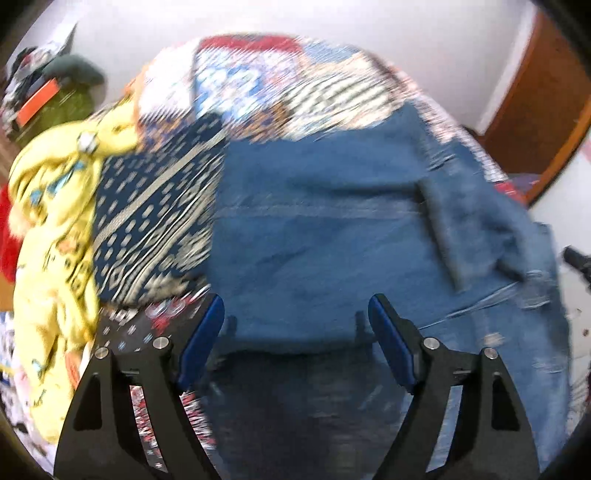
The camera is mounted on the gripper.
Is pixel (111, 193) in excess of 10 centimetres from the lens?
Yes

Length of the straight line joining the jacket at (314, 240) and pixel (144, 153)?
29.7 centimetres

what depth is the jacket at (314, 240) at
17.1 centimetres

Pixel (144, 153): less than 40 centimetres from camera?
Yes

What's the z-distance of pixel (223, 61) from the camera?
32.8 centimetres

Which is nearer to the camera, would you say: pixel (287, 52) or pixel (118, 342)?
Pixel (118, 342)

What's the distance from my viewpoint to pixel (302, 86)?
32.7 centimetres

